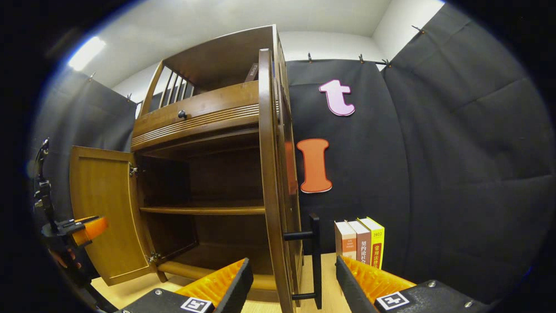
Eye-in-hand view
Which is nearer to the camera, would you say: pixel (353, 256) or pixel (323, 123)?
Pixel (353, 256)
Camera-to-pixel (301, 220) range (millimetres)?
673 mm
Length of the straight line joining pixel (353, 256) and pixel (323, 123) (millimetres)?
599 mm
